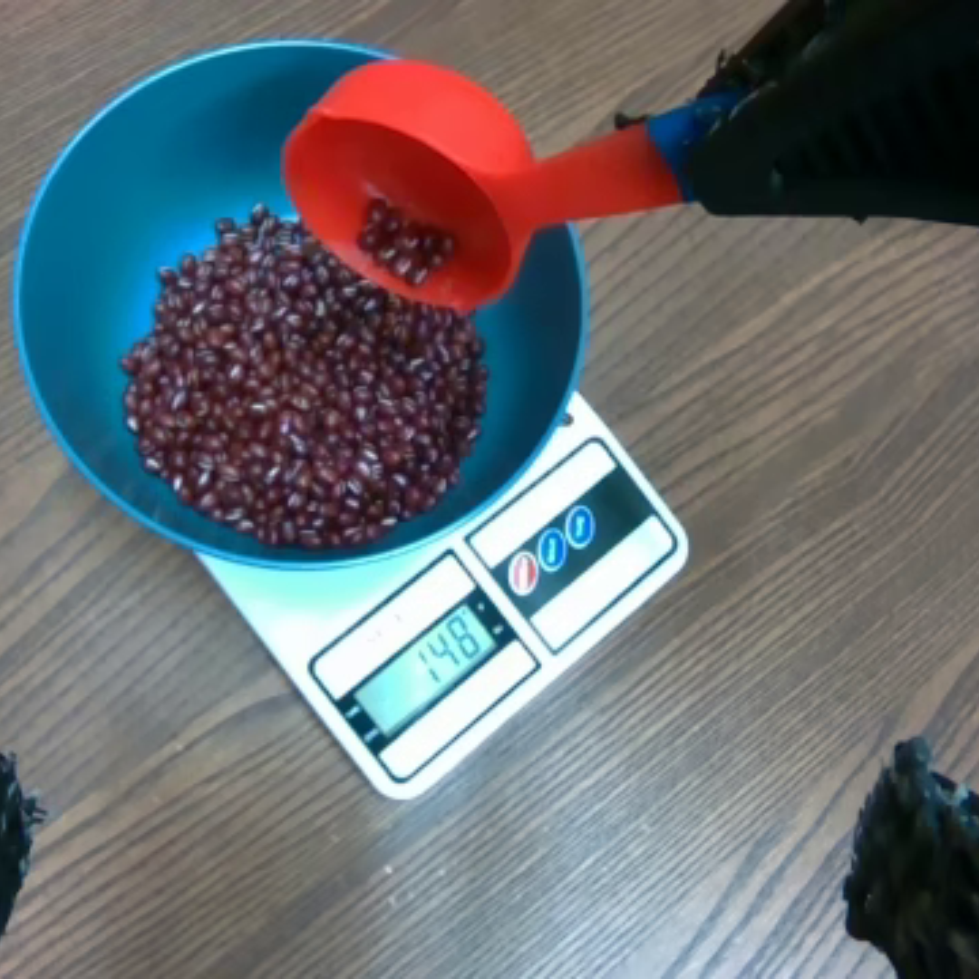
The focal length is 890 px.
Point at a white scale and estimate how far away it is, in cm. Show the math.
Location: (428, 637)
Edges: (296, 687), (617, 444)
Size in the image = √((617 - 296)² + (687 - 444)²) = 403 px
Real size ≈ 15.1 cm
Distance from the camera = focal length × real size / size in the image = 890 × 15.1 / 403 = 33.3 cm
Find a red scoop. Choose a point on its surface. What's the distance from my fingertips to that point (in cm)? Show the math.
Where the fingertips would meet: at (449, 805), depth ≈ 9.5 cm
Red scoop: at (409, 137), depth ≈ 20.3 cm
Ahead = object depth - fingertip depth = 20.3 - 9.5 = 10.8 cm
Right of the fingertips ≈ -1.0 cm
Down from the fingertips ≈ -11.6 cm
Distance = √(ahead² + right² + down²) = √(10.8² + (-1.0)² + (-11.6)²) = 15.9 cm
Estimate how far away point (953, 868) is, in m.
0.081
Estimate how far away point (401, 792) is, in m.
0.313
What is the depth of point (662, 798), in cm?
33.7
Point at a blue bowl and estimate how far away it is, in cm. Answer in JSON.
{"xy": [167, 164], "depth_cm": 29.3}
